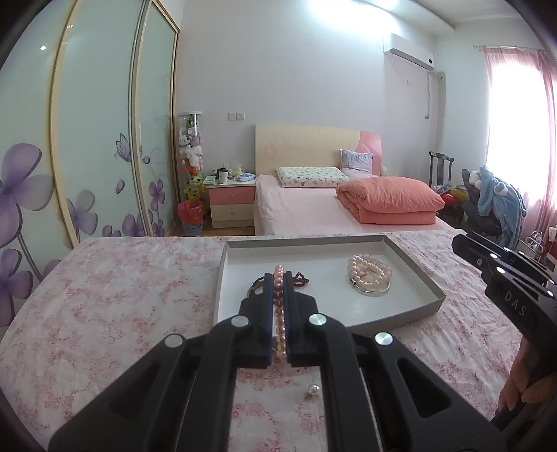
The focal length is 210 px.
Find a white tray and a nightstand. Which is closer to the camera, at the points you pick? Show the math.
White tray: pixel (413, 297), depth ≈ 28.4 cm
Nightstand: pixel (230, 200), depth ≈ 199.0 cm
Comparison: 28.4 < 199.0
Answer: white tray
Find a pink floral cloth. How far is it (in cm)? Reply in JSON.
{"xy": [117, 295], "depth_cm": 26.3}
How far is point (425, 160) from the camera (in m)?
2.47
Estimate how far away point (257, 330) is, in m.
0.07
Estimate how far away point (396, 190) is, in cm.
121.9
